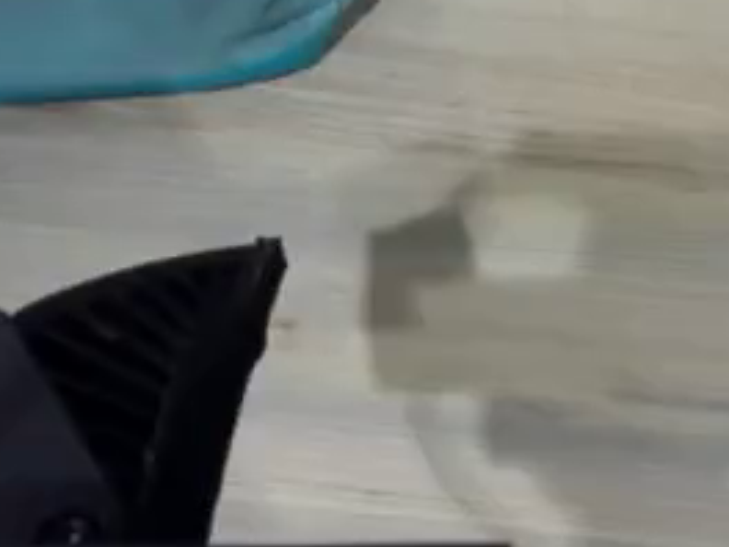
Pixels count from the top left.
Is the surface at 249,175 nearer than 600 millimeters to the camera or not? True or false?
true
Kindly provide the distance between the surface at 271,103 and the surface at 462,493. In mm, please. Roughly is fine.
176
Distance of the surface at 608,219 from the lens (mm)? Roughly is fine.
400
